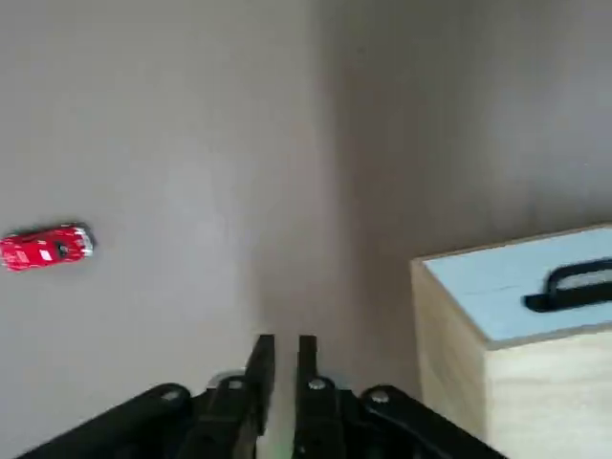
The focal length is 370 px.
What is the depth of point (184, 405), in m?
0.102
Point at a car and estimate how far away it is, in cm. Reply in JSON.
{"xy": [46, 247], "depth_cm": 45.5}
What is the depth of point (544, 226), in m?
0.491
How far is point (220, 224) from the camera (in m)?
0.475
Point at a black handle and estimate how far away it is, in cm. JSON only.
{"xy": [574, 279], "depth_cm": 34.3}
